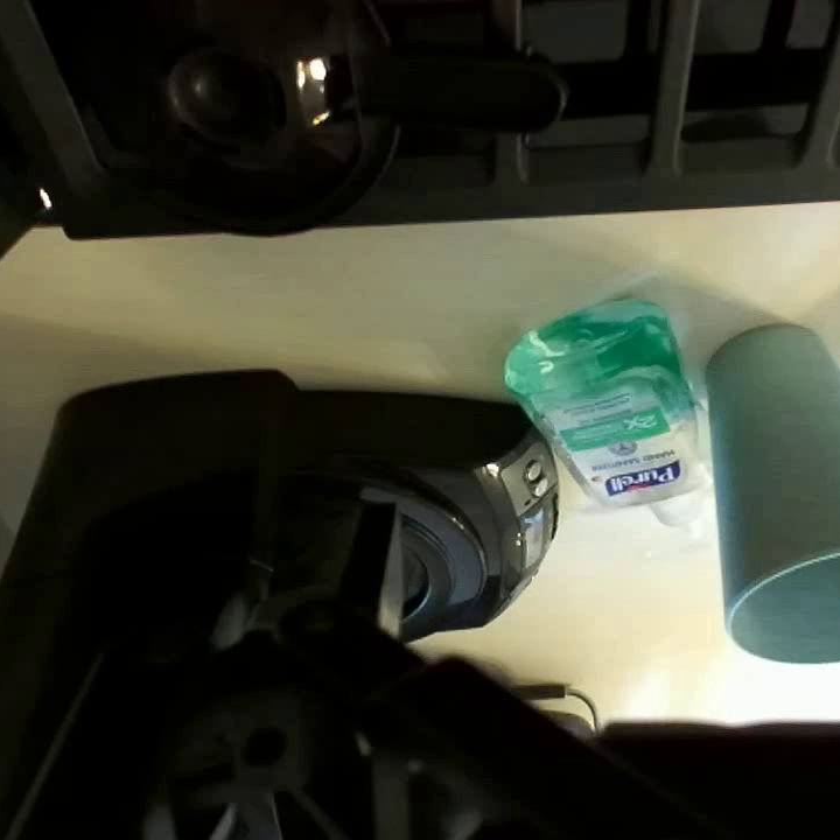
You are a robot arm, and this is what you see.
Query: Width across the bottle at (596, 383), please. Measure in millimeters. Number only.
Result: 63
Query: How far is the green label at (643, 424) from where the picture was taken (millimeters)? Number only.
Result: 364
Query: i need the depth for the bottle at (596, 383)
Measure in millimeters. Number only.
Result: 356
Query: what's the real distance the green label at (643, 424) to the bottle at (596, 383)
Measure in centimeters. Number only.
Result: 2.8
